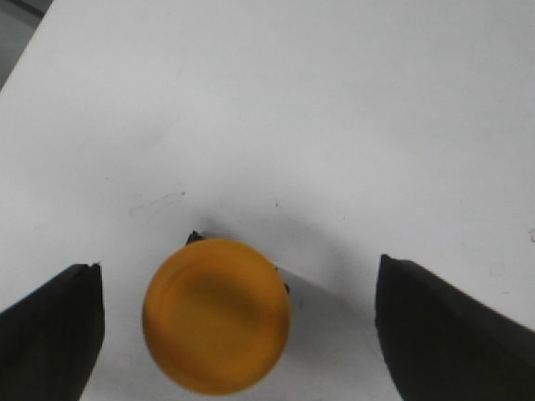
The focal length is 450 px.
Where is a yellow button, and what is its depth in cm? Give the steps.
Location: (216, 304)
Edge pixels: (216, 239), (216, 394)
Size in pixels = 394 − 239 = 155 px
Actual size ≈ 3.9 cm
Depth = focal length × actual size ÷ size in pixels = 450 × 3.9 ÷ 155 = 11.3 cm
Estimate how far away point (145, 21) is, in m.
0.202
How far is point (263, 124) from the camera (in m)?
0.198
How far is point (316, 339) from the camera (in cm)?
18.9
